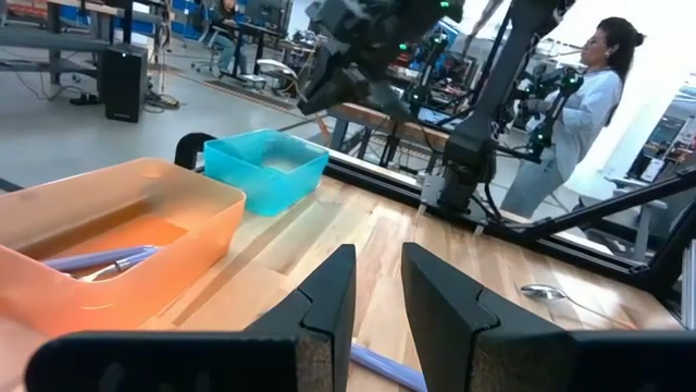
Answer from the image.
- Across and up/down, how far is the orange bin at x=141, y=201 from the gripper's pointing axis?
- left 24.1 centimeters, down 7.9 centimeters
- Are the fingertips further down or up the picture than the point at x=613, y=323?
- up
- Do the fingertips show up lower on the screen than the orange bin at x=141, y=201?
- yes
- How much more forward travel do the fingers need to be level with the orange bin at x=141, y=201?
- 26.5 centimeters
